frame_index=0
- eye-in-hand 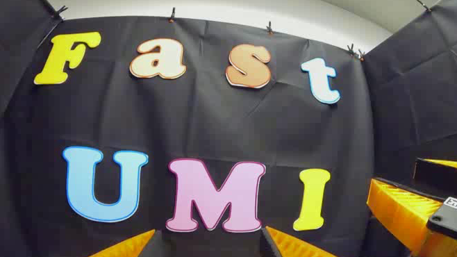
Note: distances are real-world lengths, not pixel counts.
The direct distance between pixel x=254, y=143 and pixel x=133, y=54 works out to 45.7 centimeters.
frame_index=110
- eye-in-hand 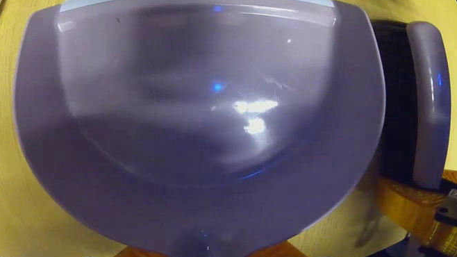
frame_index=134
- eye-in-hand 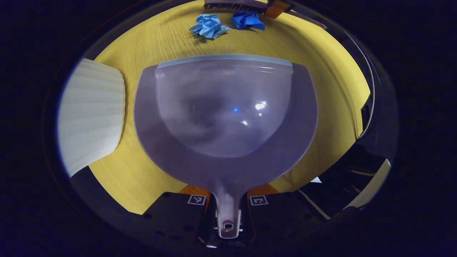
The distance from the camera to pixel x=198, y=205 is 6.6 centimeters.
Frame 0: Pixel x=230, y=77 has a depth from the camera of 60.7 centimeters.
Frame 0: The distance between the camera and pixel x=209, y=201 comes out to 54.3 centimeters.
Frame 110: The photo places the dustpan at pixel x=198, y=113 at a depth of 15.9 centimeters.
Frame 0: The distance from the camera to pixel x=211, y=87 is 59.6 centimeters.
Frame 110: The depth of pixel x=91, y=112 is 15.1 centimeters.
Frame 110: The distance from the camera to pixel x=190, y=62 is 15.4 centimeters.
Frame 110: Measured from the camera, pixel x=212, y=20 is 15.3 centimeters away.
